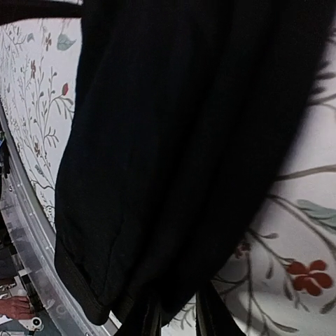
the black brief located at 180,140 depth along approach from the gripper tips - 1.1cm
